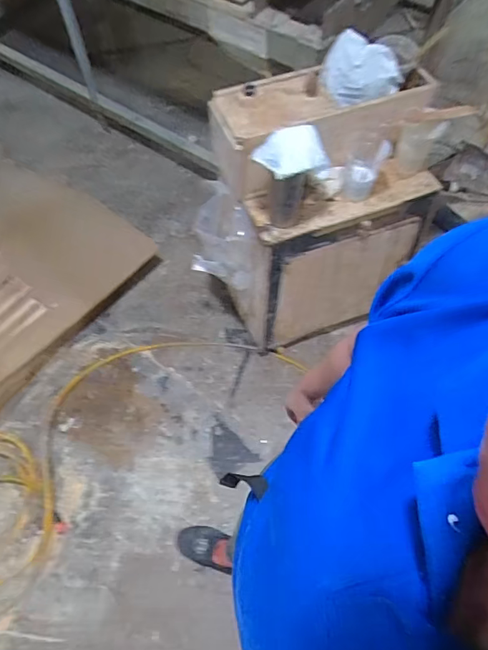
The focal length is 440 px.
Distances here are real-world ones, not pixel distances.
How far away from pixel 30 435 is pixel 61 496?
22.7cm

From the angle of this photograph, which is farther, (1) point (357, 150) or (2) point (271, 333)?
(2) point (271, 333)

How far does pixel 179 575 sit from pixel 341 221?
3.463 feet

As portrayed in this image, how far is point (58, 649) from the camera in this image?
45.62 inches

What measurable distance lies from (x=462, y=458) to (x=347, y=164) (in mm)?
1013

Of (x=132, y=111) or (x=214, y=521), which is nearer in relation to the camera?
(x=214, y=521)

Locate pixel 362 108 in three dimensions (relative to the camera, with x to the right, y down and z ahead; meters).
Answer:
(0.281, -0.515, 1.055)

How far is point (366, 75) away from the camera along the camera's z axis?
1.057 metres

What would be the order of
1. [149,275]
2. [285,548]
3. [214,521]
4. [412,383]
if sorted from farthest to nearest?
[149,275] > [214,521] > [285,548] > [412,383]

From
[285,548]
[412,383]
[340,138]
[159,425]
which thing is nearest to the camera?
[412,383]

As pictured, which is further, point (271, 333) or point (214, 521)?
point (271, 333)

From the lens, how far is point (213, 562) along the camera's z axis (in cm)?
123.6

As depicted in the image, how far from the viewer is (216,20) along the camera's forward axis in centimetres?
119.5

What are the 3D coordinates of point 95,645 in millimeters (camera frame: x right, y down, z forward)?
(-389, 840, 1163)

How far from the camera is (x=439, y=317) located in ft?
0.820

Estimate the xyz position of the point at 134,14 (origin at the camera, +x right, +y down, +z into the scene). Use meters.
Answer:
(-0.528, -1.499, 2.139)

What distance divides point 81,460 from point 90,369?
30.5cm

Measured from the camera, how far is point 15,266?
53.47 inches

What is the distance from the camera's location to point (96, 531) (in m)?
1.288

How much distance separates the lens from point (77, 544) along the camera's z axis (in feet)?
4.177

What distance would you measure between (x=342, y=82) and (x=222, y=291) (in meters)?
0.868

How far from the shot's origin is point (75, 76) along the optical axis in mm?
1924

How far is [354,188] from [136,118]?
1262mm
